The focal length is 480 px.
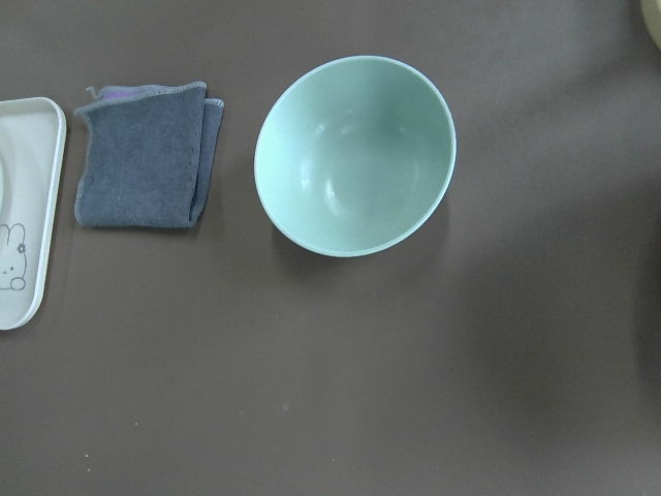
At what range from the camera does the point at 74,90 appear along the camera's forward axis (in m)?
0.467

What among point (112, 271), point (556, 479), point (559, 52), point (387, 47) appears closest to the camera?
point (556, 479)

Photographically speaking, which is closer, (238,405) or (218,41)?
(238,405)

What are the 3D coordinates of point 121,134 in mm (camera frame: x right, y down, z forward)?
(-190, -101, 431)

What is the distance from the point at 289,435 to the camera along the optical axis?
1.143 feet

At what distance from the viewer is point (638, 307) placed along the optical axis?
0.297 meters

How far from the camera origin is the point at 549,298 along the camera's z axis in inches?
12.32

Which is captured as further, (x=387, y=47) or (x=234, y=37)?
(x=234, y=37)

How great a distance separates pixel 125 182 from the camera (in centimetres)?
41.8

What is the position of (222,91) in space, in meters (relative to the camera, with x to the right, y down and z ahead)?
(-0.095, -0.135, 0.416)

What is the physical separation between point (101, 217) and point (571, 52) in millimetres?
394

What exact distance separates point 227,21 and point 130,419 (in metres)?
0.351

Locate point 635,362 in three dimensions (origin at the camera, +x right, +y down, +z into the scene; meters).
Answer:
(0.187, 0.071, 0.293)

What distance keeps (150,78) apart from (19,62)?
0.172m

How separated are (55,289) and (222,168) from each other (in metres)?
0.193

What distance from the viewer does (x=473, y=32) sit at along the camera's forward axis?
0.358m

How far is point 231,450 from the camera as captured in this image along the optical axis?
360 millimetres

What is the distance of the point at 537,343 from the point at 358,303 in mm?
122

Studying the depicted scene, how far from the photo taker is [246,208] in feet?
1.281

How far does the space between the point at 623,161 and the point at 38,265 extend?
1.569ft

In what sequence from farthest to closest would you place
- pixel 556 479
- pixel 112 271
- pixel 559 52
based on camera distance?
pixel 112 271 > pixel 559 52 > pixel 556 479

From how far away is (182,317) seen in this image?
1.281ft

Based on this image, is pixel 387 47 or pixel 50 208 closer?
pixel 387 47
